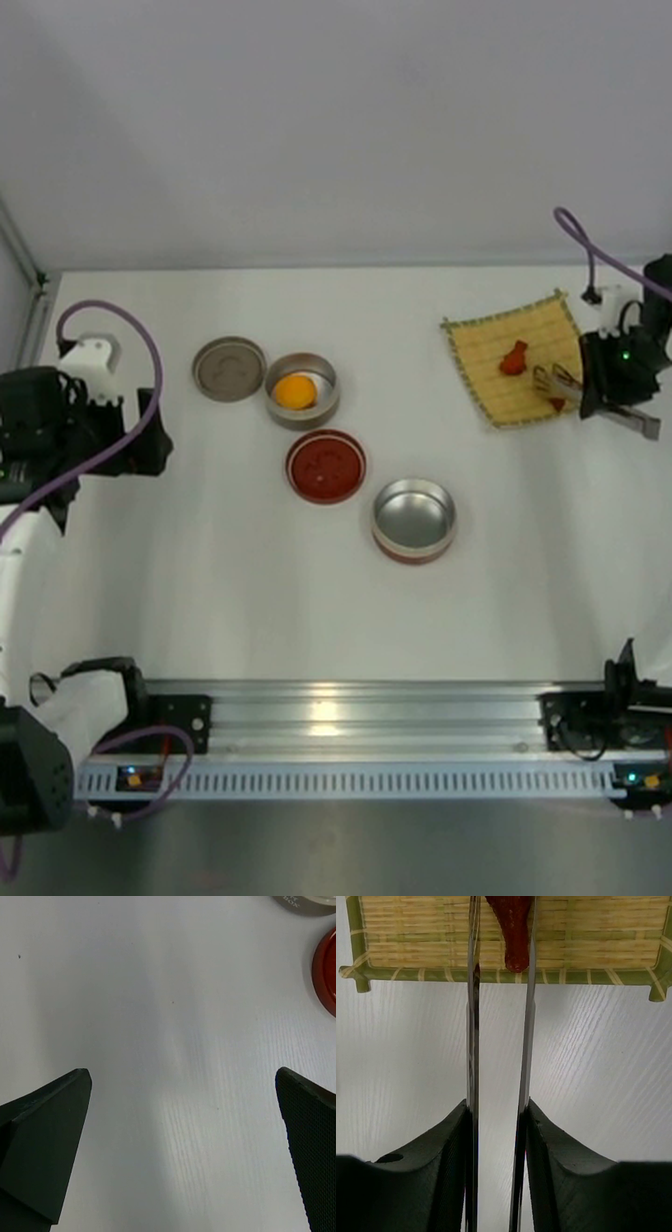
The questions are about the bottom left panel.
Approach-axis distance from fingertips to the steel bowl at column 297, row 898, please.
Roughly 21.9 cm ahead of the tips.
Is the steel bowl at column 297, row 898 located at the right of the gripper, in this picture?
Yes.
